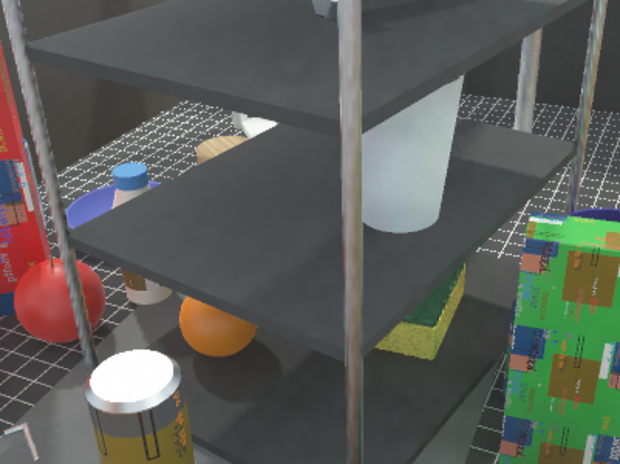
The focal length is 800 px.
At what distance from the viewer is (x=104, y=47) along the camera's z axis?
49.4 centimetres

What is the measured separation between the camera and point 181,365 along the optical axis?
64.8cm

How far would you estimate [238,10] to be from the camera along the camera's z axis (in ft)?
1.847

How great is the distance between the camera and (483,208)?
1.902 ft

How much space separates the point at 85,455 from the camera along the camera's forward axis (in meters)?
0.577

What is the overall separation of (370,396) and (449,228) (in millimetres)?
147

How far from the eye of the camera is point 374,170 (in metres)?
0.530

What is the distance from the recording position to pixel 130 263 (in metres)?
0.533

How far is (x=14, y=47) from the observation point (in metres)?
0.500

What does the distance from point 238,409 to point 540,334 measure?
23.5 centimetres

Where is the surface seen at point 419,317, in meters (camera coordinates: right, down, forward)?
(0.087, 0.068, 0.626)

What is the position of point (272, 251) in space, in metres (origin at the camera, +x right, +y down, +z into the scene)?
(-0.025, 0.013, 0.537)

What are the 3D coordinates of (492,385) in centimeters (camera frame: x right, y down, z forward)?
(14.4, 12.1, 62.4)

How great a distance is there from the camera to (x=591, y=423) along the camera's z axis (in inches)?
19.98
